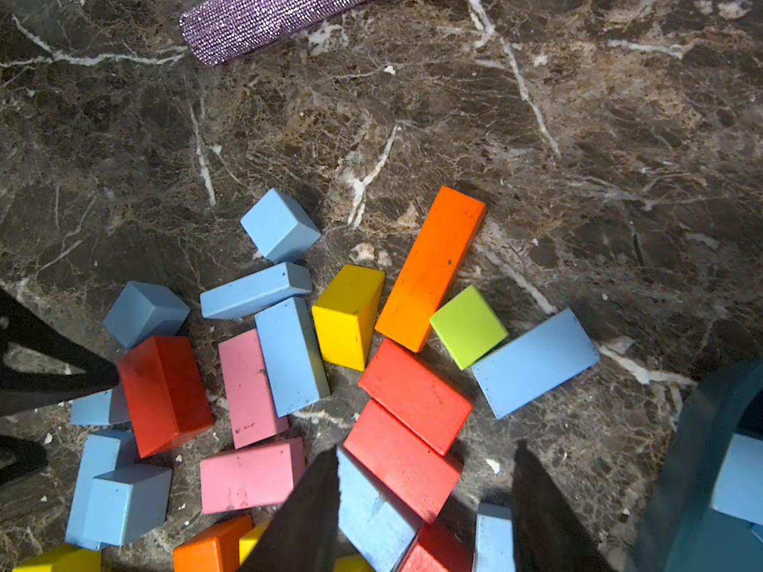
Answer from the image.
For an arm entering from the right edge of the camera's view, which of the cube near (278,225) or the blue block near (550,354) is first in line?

the blue block

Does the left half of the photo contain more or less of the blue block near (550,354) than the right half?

less

